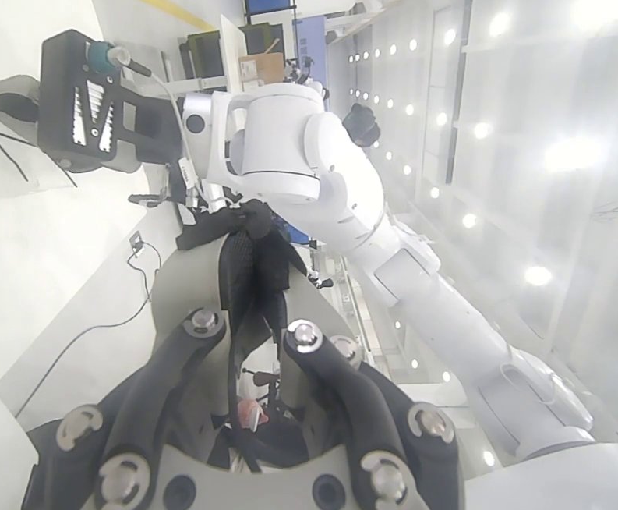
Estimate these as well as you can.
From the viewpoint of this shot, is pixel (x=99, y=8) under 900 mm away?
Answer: No.
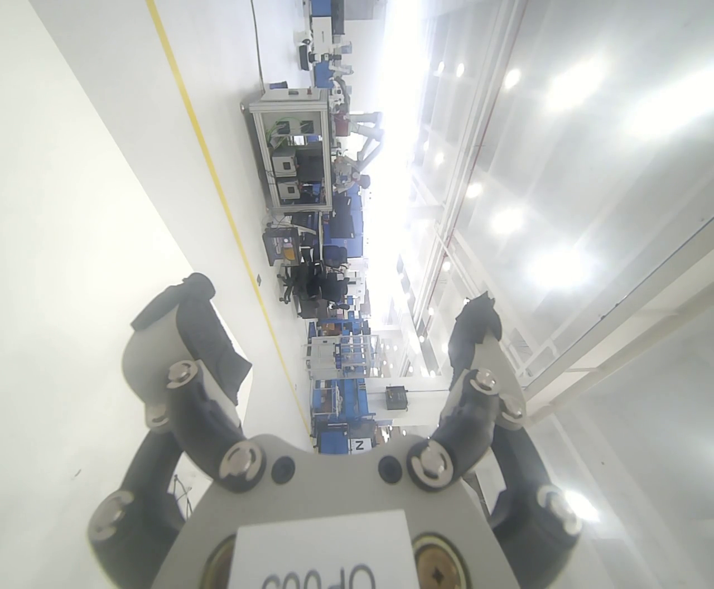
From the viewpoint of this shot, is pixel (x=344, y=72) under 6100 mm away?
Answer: Yes.
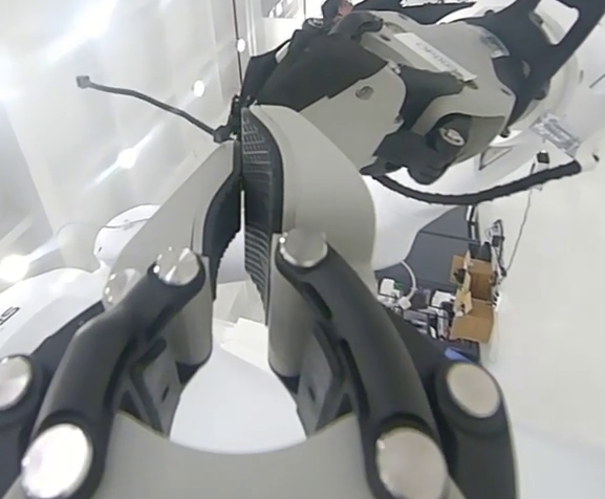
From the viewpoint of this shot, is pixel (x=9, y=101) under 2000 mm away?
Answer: No.
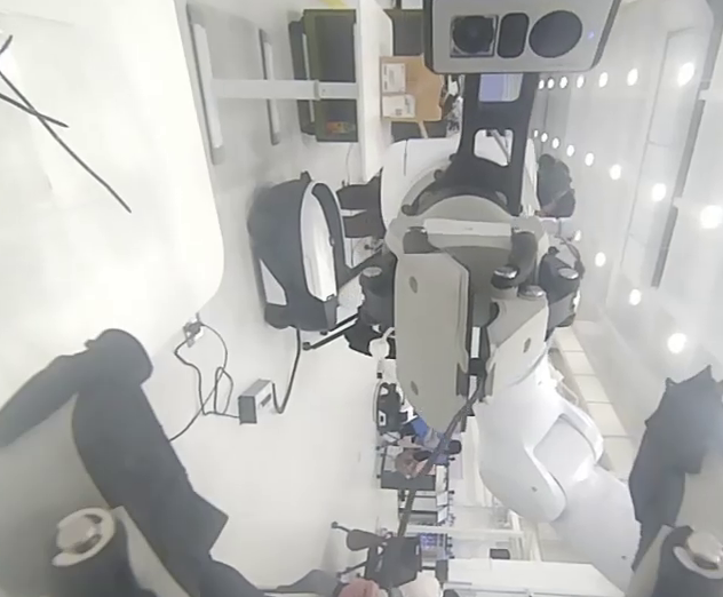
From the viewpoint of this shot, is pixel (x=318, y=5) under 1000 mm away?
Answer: No.
